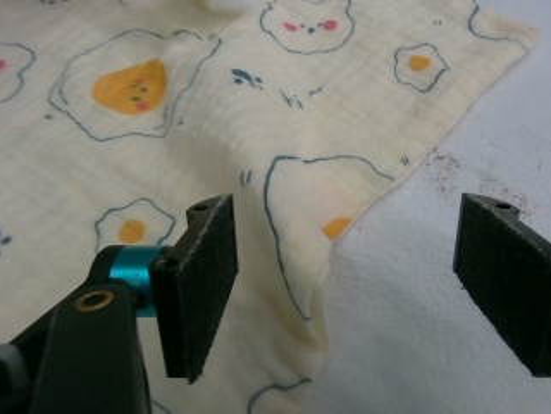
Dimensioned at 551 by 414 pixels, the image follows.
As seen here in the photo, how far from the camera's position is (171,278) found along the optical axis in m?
0.067

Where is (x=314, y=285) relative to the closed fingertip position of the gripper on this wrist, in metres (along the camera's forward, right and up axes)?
(0.014, -0.005, -0.020)

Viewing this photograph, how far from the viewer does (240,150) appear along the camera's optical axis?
0.157 meters

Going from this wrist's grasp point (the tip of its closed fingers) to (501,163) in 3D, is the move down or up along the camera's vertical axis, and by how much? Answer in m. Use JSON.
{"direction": "up", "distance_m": 0.025}

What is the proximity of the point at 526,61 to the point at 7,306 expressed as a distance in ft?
0.824

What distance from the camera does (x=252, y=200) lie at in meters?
0.137

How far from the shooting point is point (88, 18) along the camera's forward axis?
224mm

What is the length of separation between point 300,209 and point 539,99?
0.132 meters

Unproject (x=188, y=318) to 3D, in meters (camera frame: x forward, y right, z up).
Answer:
(0.069, -0.016, -0.020)

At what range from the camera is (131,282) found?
0.073 meters

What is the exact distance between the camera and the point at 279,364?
0.117m

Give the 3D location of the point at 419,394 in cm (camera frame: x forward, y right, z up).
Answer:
(10.9, 4.3, -5.6)

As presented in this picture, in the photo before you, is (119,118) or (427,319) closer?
(427,319)

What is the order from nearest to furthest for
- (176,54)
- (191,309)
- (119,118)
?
(191,309)
(119,118)
(176,54)

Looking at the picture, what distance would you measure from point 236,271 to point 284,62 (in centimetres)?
12.8

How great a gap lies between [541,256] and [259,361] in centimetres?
8.5

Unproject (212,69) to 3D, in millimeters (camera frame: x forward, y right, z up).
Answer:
(191, -31, 69)

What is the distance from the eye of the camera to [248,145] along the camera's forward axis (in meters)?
0.158

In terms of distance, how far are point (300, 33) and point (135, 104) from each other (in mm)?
95

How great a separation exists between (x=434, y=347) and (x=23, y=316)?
5.37 inches

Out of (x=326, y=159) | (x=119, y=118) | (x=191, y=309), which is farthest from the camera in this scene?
(x=119, y=118)

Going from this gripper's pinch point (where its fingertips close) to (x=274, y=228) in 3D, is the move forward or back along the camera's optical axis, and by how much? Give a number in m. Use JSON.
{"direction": "forward", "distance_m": 0.022}

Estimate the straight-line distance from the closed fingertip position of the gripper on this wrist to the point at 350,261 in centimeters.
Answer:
2.7

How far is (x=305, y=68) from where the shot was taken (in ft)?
0.622

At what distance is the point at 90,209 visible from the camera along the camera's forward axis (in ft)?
0.503

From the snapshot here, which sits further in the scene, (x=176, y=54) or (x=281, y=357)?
(x=176, y=54)

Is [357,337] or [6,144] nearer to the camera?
[357,337]
